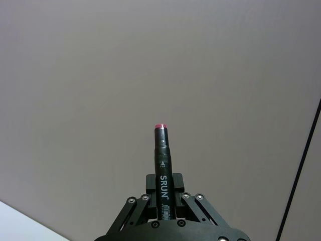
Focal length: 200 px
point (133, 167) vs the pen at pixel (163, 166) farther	Point (133, 167)
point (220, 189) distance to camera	28.1 cm
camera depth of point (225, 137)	28.1 cm
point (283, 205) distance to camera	25.5 cm
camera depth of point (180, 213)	13.5 cm
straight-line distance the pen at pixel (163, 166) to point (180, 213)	3.6 cm
